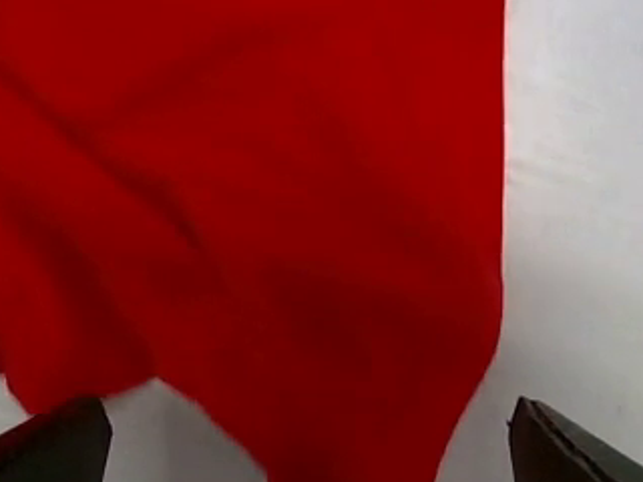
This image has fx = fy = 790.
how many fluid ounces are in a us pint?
16 fluid ounces
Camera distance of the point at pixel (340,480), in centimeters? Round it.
Around 18 centimeters.
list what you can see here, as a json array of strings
["red fabric", "white surface", "dark gripper fingers"]
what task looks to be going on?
probably handling or folding fabric
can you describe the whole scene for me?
a piece of bright red fabric with some soft creases lies on a pale, whitish surface. two dark gripper fingertips poke in at the lower left and lower right corners. the view is close up and a little blurry.
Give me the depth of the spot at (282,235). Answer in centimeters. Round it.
Estimated at 18 centimeters.
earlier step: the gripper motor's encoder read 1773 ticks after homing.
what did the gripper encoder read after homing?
it read 1773 ticks after homing.
